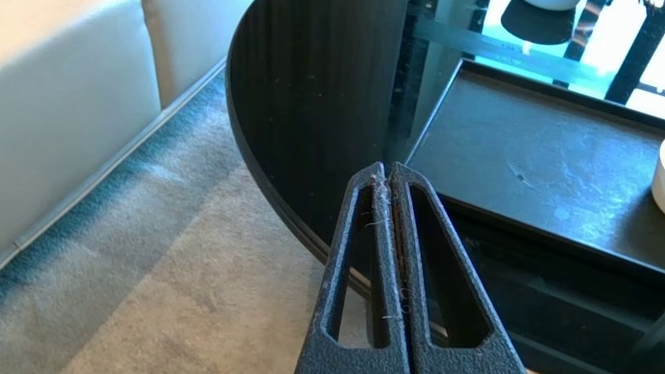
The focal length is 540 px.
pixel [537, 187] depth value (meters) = 0.536
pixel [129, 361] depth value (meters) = 0.845
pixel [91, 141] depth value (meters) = 0.905
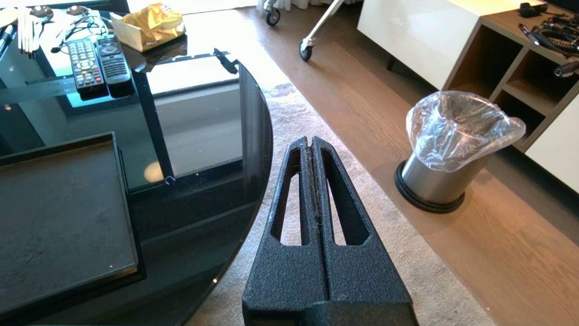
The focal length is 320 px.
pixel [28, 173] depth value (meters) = 0.443
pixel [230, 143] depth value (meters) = 0.517
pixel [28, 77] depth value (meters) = 0.605
